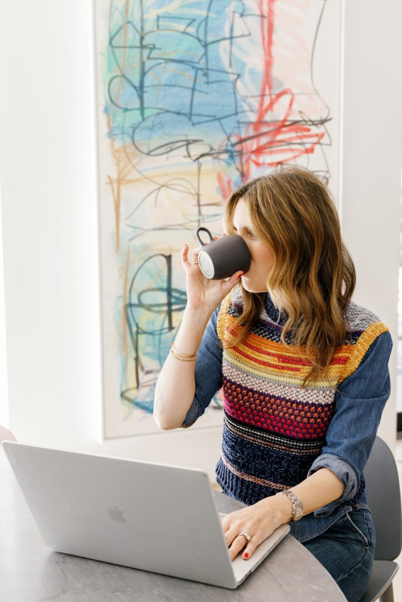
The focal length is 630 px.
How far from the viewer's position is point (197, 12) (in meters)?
2.46

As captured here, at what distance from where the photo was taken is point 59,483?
2.83 feet

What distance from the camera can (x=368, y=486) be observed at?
1429 millimetres

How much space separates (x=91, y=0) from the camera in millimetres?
2301

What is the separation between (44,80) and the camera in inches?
91.7

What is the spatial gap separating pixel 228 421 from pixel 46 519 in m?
0.62

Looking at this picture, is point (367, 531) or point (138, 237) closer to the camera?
point (367, 531)

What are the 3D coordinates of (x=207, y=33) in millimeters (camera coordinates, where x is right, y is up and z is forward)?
(24, 1055, 2494)

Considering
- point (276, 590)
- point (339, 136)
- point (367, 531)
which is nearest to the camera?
point (276, 590)

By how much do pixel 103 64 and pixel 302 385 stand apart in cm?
158

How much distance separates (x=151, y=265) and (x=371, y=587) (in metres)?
1.56

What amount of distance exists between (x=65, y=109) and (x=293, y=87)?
0.97 metres

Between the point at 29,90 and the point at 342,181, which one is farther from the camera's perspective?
the point at 342,181

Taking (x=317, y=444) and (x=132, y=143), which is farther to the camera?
(x=132, y=143)

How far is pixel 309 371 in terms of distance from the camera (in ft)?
4.42

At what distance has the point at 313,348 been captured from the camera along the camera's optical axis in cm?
135

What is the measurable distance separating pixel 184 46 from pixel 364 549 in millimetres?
1951

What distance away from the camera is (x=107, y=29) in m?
2.35

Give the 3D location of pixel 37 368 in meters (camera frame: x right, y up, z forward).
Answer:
(-0.63, -0.26, 2.46)

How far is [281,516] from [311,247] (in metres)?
0.58

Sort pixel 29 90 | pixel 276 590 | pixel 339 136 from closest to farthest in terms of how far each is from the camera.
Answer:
pixel 276 590 < pixel 29 90 < pixel 339 136

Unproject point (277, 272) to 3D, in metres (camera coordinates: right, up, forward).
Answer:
(0.16, 0.06, 1.35)

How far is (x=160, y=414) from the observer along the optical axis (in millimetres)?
1426
